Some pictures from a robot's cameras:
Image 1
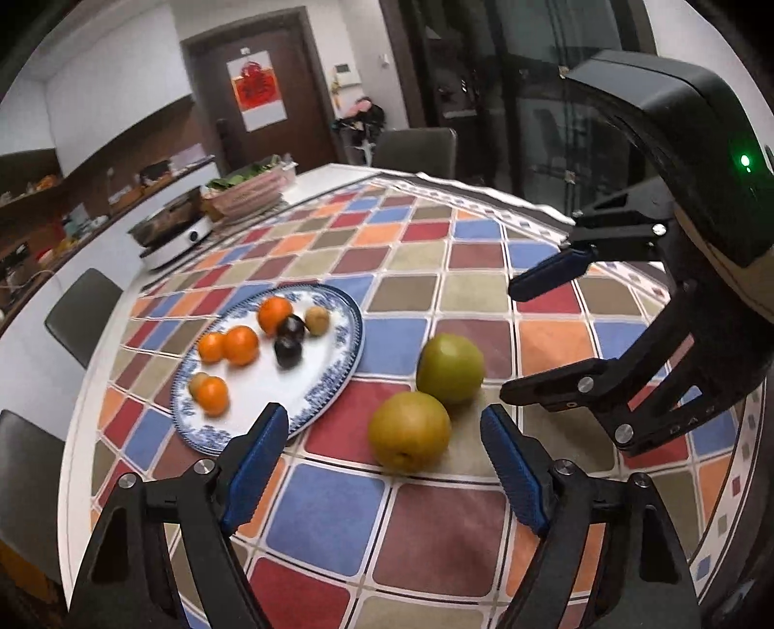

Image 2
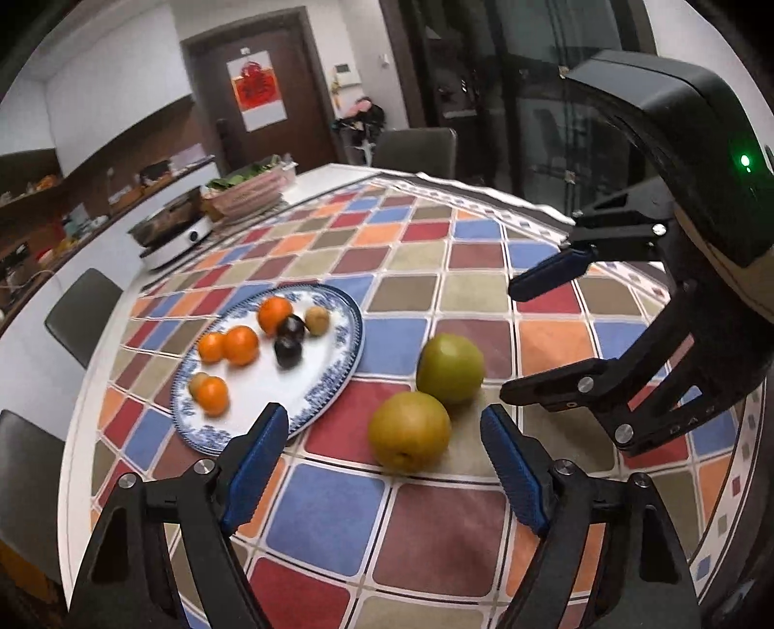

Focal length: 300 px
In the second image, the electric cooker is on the left.
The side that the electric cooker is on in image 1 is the left.
